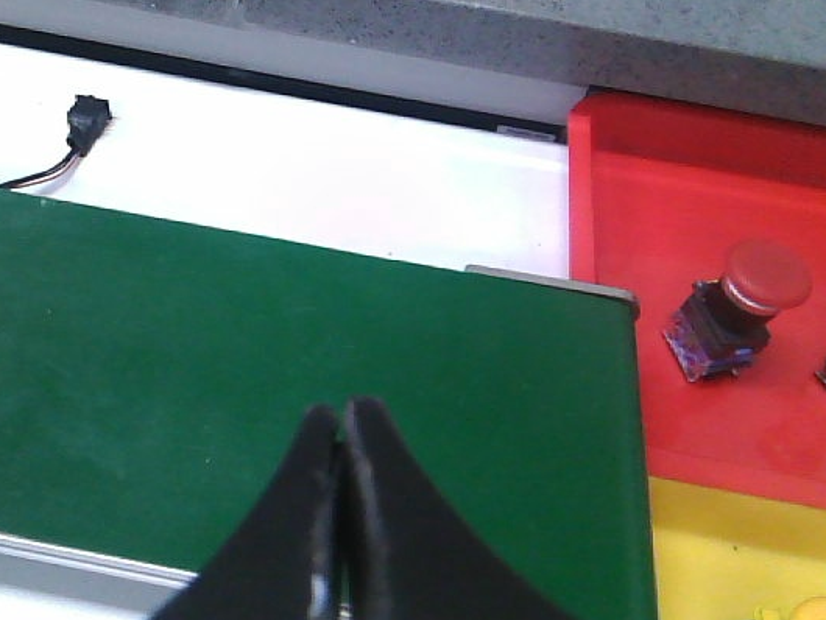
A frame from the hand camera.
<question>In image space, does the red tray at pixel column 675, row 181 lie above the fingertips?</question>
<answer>Yes.</answer>
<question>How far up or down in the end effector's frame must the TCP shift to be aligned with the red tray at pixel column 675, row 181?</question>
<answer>The gripper should go 5.2 cm down.</answer>
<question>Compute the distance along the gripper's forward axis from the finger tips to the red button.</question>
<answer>About 21.0 cm.</answer>
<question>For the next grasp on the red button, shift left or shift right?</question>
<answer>Hmm, right.</answer>
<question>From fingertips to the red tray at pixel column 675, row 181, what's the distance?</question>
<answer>It's 41.5 cm.</answer>
